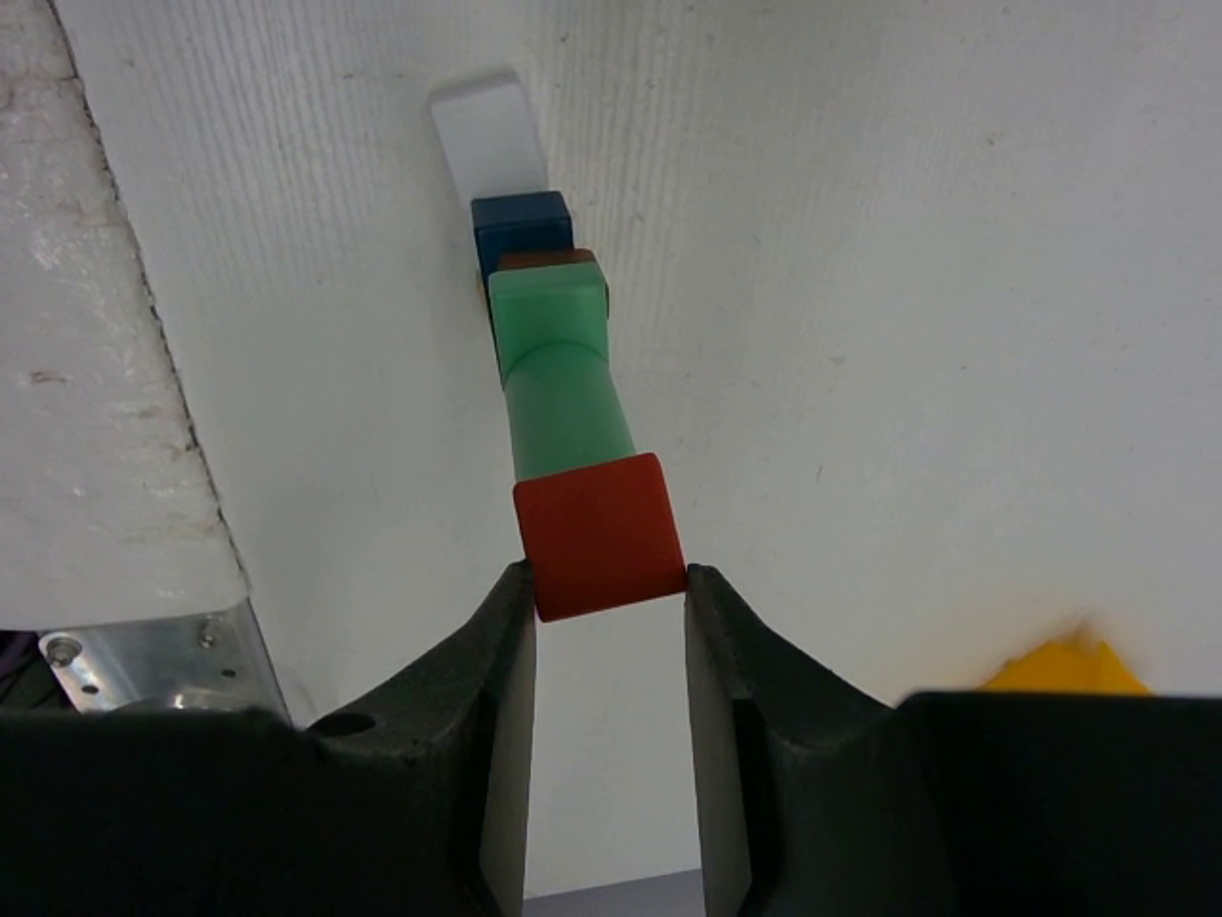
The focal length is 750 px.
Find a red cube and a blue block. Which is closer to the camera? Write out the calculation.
Red cube: pixel (598, 535), depth ≈ 14.0 cm
Blue block: pixel (520, 220), depth ≈ 22.6 cm
Depths: 14.0 < 22.6
Closer: red cube
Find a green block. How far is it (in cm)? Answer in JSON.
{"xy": [548, 302], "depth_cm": 19.3}
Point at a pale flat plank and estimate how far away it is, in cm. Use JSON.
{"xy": [482, 130], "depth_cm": 23.9}
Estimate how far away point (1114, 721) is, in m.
0.034
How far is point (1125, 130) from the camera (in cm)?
28.2
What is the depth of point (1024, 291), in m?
0.317
